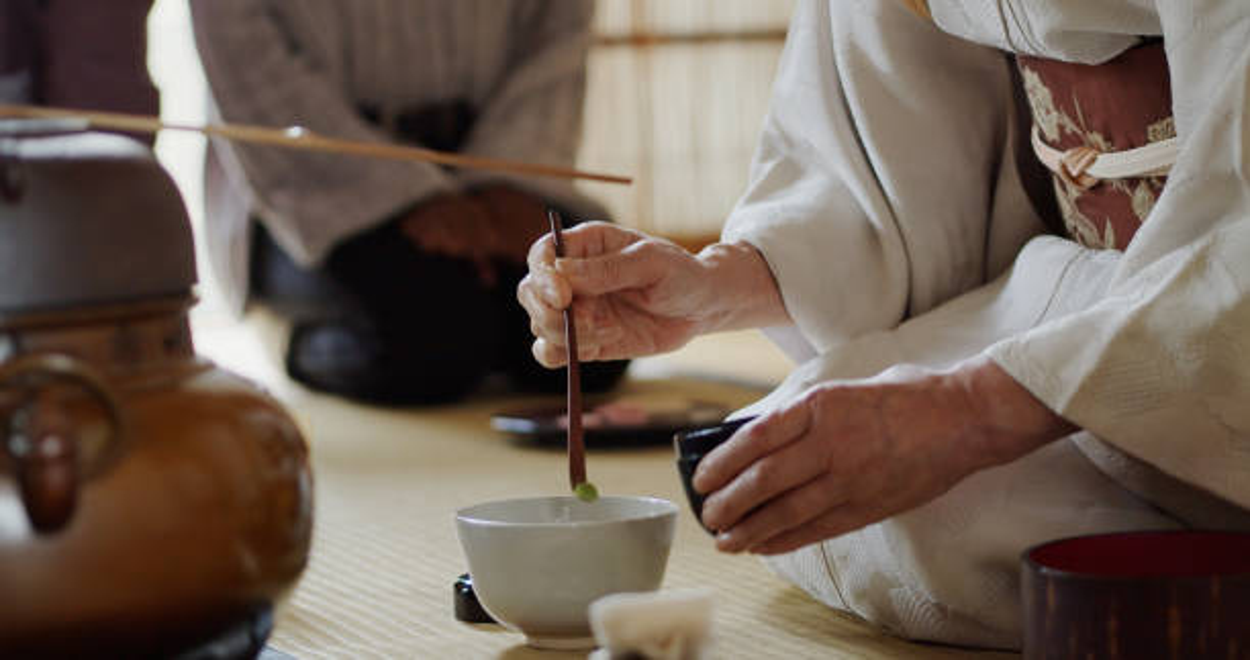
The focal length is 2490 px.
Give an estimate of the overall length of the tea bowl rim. 0.13 m
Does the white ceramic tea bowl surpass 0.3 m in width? No
